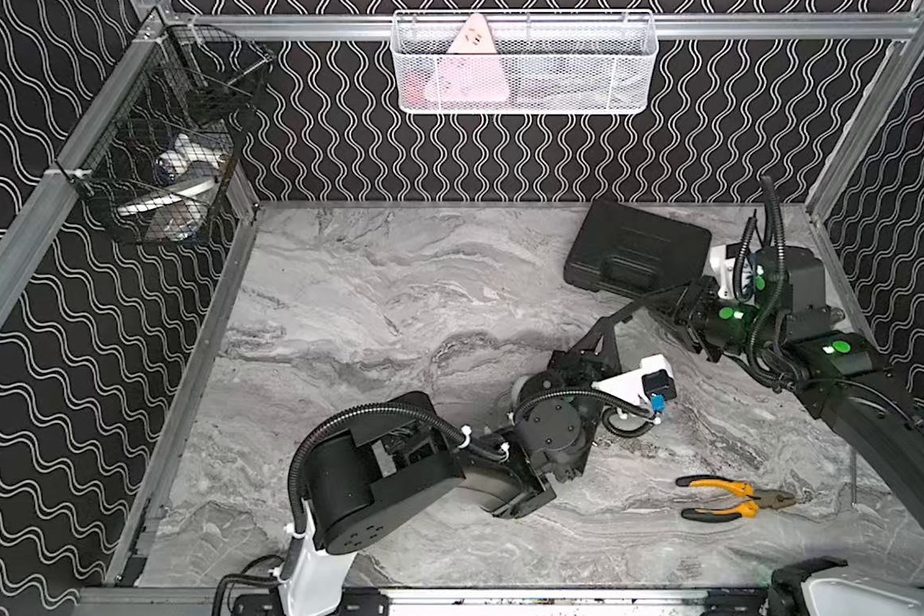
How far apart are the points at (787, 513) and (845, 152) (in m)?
0.68
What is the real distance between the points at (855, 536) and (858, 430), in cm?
42.2
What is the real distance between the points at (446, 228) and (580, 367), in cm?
55.3
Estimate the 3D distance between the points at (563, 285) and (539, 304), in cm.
6.1
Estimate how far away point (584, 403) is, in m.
0.72
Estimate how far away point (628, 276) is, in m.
1.07
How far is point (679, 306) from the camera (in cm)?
71.7
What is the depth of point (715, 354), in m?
0.74
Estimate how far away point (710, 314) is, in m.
0.70
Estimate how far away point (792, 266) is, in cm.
59.4
